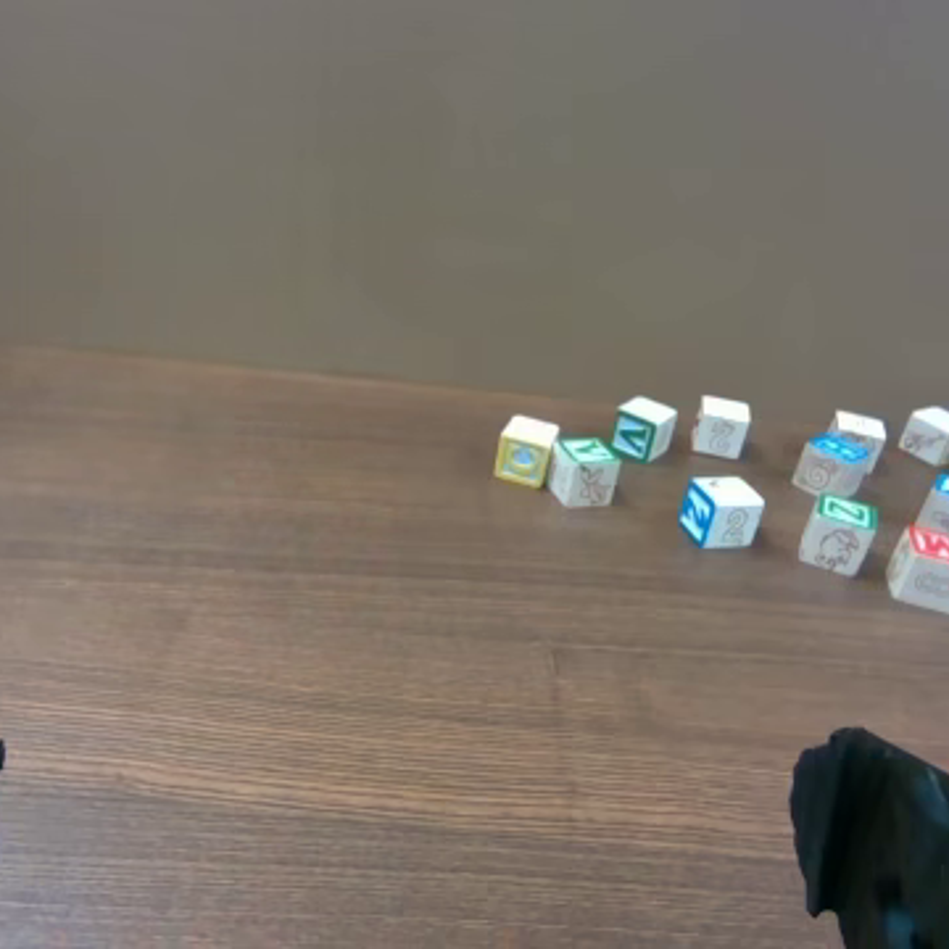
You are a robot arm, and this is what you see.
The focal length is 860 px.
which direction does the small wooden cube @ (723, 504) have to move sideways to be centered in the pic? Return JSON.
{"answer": "left"}
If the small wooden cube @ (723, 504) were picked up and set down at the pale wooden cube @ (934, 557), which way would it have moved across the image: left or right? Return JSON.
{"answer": "right"}
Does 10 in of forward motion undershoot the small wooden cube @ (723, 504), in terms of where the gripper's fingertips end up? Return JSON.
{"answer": true}
